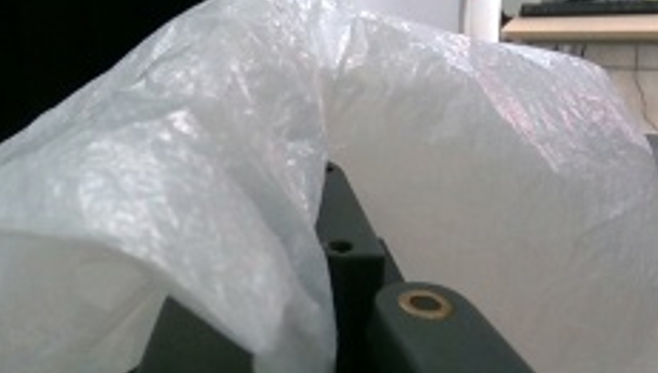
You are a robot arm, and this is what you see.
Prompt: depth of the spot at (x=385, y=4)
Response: 1.83 m

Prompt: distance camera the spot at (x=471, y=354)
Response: 0.07 m

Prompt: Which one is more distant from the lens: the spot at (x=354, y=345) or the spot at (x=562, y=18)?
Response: the spot at (x=562, y=18)

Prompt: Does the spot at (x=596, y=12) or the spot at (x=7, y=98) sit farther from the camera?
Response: the spot at (x=596, y=12)

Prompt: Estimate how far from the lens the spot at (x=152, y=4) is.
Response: 1.57 m

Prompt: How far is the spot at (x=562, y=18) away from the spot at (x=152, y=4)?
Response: 1.04 m

